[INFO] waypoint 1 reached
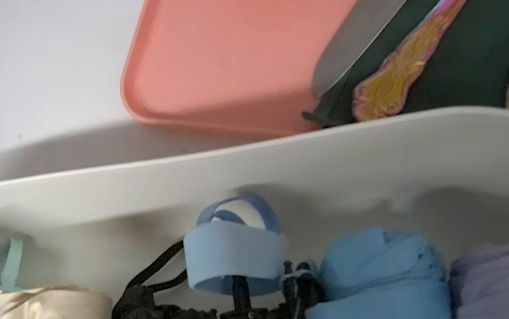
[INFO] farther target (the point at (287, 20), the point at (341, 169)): point at (287, 20)
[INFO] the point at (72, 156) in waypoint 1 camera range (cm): 31
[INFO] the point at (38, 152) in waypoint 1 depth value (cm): 32
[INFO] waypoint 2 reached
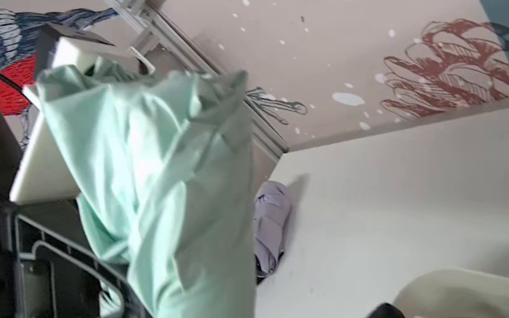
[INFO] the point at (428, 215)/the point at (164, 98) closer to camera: point at (164, 98)
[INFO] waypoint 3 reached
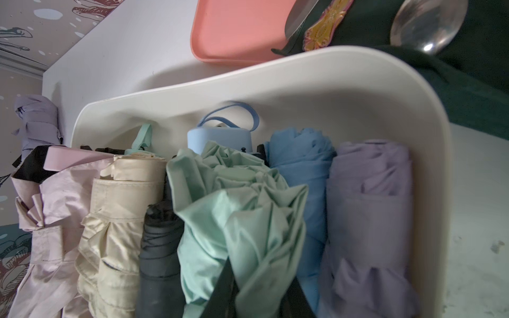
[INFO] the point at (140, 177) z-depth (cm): 15
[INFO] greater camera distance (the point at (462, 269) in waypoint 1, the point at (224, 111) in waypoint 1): point at (224, 111) in waypoint 1
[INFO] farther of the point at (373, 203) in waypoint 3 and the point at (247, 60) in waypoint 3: point at (247, 60) in waypoint 3
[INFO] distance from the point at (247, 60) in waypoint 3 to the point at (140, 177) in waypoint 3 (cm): 16
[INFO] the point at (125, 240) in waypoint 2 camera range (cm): 16
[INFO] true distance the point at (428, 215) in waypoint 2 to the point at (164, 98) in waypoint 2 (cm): 42
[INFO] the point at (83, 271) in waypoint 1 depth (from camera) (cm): 27
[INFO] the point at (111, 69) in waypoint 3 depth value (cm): 36
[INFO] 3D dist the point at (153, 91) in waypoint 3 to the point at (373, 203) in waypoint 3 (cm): 18
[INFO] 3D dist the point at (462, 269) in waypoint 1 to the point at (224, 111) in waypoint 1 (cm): 16
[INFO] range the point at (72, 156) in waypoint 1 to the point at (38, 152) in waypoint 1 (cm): 4
